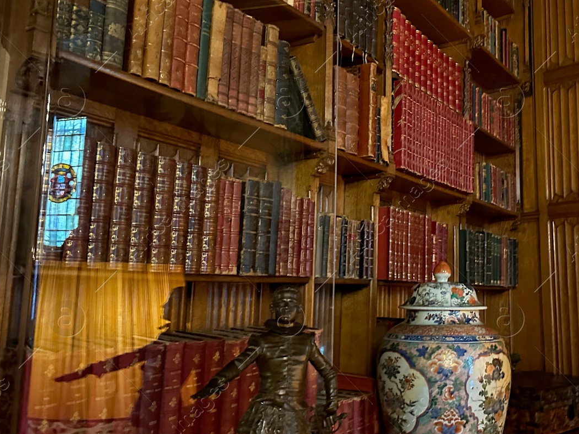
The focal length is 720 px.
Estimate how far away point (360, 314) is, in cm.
237.5
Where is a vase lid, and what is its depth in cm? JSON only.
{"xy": [442, 293], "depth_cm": 191.5}
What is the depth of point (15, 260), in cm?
124.4
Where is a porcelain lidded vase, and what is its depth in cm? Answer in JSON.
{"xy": [444, 393], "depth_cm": 177.3}
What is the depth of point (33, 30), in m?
1.317
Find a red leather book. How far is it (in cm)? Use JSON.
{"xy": [150, 409], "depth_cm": 146.1}
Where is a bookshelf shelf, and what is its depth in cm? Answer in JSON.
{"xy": [175, 106], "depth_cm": 167.7}
